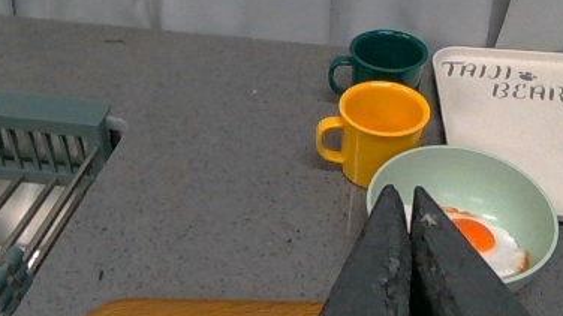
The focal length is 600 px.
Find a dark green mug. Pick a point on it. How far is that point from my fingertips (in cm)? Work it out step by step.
Where the fingertips would meet: pixel (401, 205), depth ~ 10.2 cm
Dark green mug: pixel (382, 54), depth ~ 61.1 cm
Forward = object depth - fingertip depth = 61.1 - 10.2 = 50.9 cm
Right of the fingertips ~ 3.3 cm
Down from the fingertips ~ -6.2 cm
Straight-line distance = sqrt(forward**2 + right**2 + down**2) = sqrt(50.9**2 + 3.3**2 + (-6.2)**2) = 51.4 cm
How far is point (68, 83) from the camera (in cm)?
63.7
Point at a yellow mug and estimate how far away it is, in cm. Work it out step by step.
Position in the image: (387, 114)
Edge pixels: (342, 165), (407, 87)
Size in the image = sqrt((407 - 342)**2 + (165 - 87)**2) = 102 px
Physical size ~ 9.0 cm
Depth = focal length * physical size / size in the image = 600 * 9.0 / 102 = 52.9 cm
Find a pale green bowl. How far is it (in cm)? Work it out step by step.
Position in the image: (466, 178)
Edge pixels: (389, 160), (553, 250)
Size in the image = sqrt((553 - 389)**2 + (250 - 160)**2) = 187 px
Physical size ~ 13.5 cm
Depth = focal length * physical size / size in the image = 600 * 13.5 / 187 = 43.3 cm
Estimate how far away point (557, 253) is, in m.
0.47
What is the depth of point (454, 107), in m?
0.63
